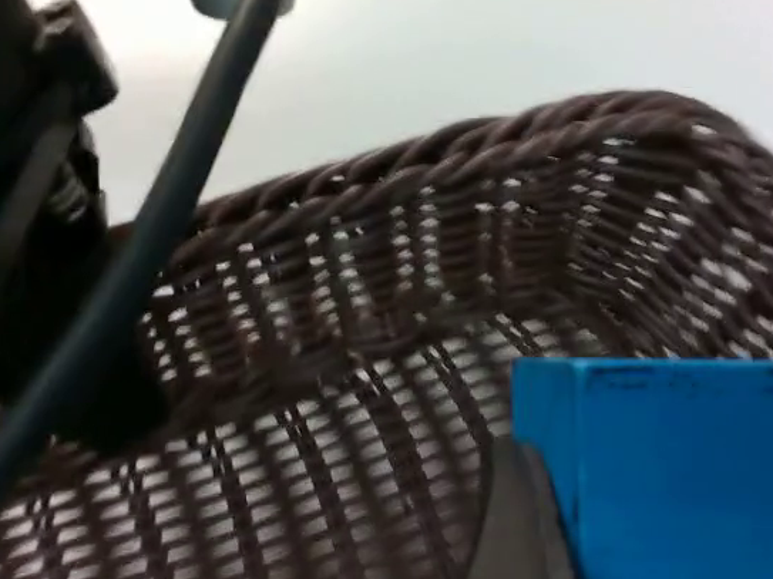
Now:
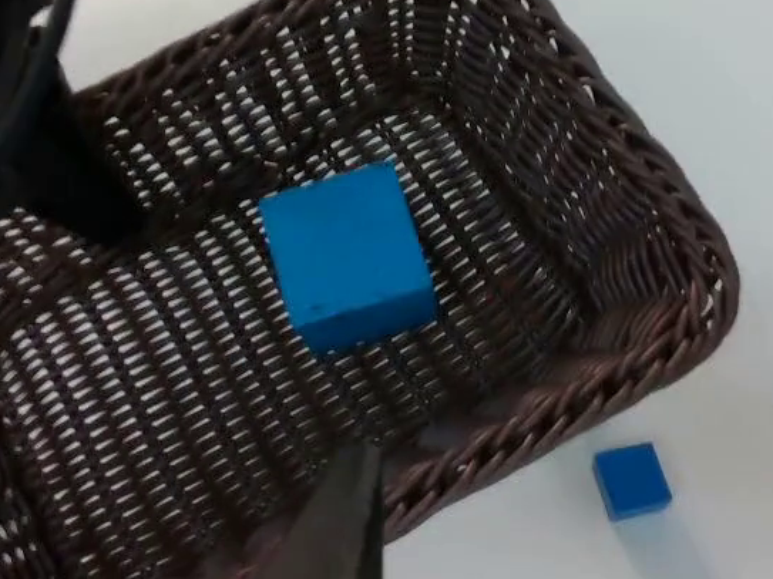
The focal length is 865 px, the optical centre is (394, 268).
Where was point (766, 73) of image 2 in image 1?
out of view
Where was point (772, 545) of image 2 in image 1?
out of view
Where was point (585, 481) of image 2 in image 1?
out of view
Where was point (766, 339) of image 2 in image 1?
out of view
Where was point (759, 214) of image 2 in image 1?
out of view
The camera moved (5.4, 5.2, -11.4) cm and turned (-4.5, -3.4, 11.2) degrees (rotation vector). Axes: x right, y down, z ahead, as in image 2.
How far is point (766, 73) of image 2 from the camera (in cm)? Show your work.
In image 1: out of view, so can't triangulate
Depth by eye ≈ 56.0 cm
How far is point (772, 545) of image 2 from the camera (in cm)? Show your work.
In image 1: out of view, so can't triangulate
Depth by eye ≈ 43.5 cm
